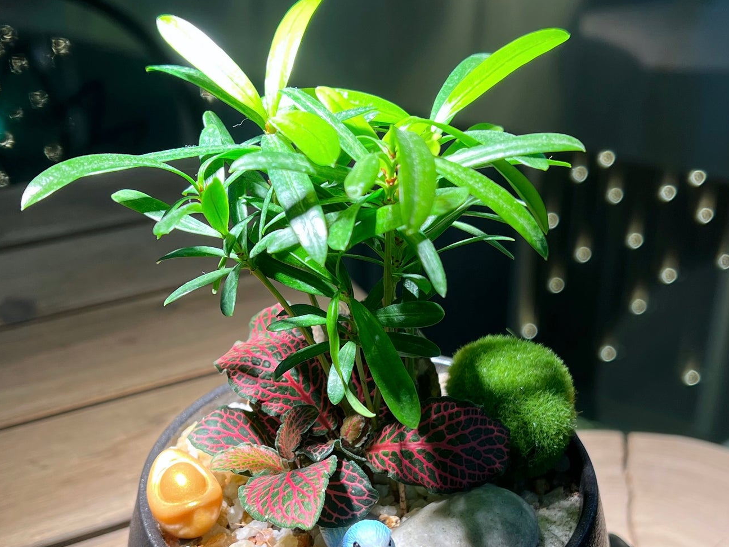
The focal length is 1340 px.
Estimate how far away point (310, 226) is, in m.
0.39
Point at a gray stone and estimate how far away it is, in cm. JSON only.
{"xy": [466, 542], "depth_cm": 44.7}
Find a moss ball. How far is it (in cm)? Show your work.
Position in the image: (519, 396)
Edge pixels: (478, 340), (561, 454)
Span in the image = √((561 - 478)² + (454 - 340)²) = 141 px
Real span ≈ 5.1 cm
Distance = focal length × real span / span in the image = 1340 × 5.1 / 141 = 48.5 cm
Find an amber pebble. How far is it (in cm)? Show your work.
Position in the image: (183, 494)
Edge pixels: (163, 450), (201, 534)
Span in the image = √((201 - 163)² + (534 - 450)²) = 92 px
Real span ≈ 3.2 cm
Distance = focal length × real span / span in the image = 1340 × 3.2 / 92 = 46.6 cm
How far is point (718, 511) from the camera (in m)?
0.65
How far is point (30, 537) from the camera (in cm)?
57.8
